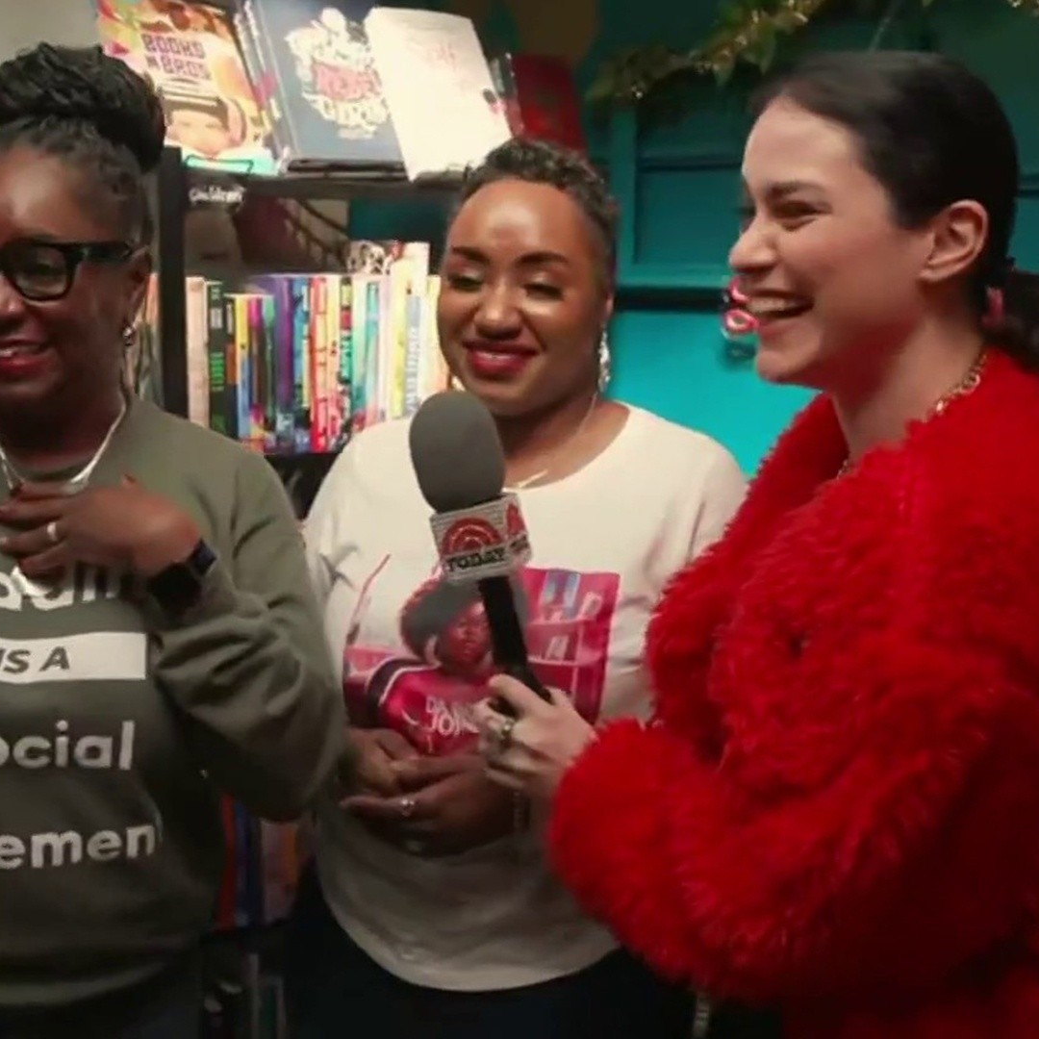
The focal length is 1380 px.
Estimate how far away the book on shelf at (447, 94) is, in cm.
241.6
